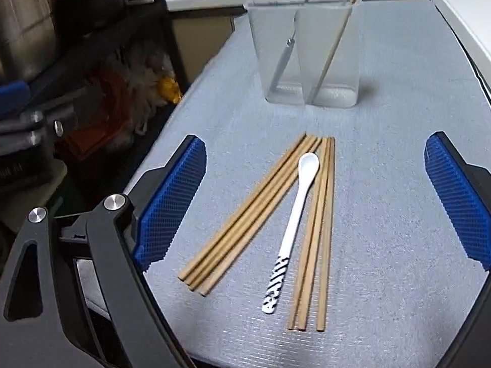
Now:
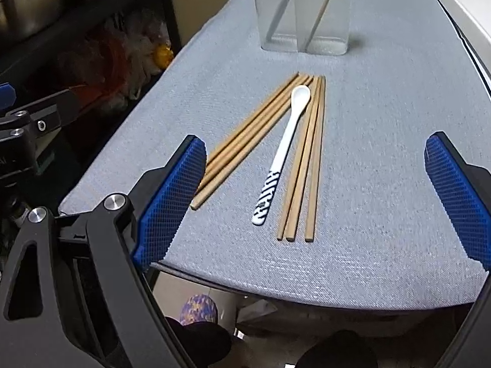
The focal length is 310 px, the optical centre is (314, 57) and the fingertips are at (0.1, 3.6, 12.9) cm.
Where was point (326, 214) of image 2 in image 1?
[337, 302]
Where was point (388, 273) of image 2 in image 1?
[397, 360]
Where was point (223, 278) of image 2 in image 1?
[236, 365]
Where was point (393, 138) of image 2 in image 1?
[407, 212]
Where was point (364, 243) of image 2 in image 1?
[375, 331]
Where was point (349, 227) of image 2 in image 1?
[361, 316]
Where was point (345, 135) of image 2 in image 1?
[356, 211]
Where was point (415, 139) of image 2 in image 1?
[430, 208]
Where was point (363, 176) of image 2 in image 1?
[376, 259]
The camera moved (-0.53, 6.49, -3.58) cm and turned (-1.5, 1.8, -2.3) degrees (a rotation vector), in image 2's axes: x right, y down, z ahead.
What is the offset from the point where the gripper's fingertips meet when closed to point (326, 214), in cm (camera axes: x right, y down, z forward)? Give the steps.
Match in image 1: (337, 302)
Lens distortion: too large to triangulate
Depth by eye: about 23.7 cm
Right of the camera: about 1.1 cm
Down from the camera: about 13.2 cm
Offset = (right, down, depth) - fingertips = (1.1, 13.2, 23.7) - (0.1, 3.6, 12.9) = (1.0, 9.6, 10.8) cm
Between the fingers? no
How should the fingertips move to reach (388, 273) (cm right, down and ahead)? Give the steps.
Match in image 1: (397, 360)
Lens distortion: too large to triangulate
Depth by eye: about 18.3 cm
Right of the camera: about 5.5 cm
Down from the camera: about 16.0 cm
Offset = (right, down, depth) - fingertips = (5.5, 16.0, 18.3) - (0.1, 3.6, 12.9) = (5.4, 12.4, 5.4) cm
Between the fingers? no
